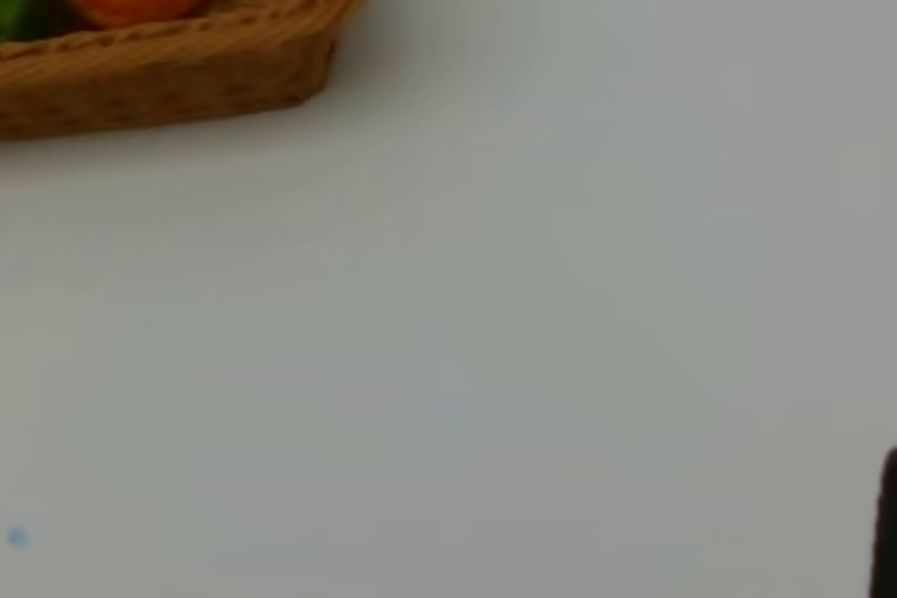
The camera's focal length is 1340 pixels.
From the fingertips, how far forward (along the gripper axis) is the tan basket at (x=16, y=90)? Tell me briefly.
Estimated 38.6 cm.
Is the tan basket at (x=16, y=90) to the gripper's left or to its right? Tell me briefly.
The tan basket at (x=16, y=90)? left.
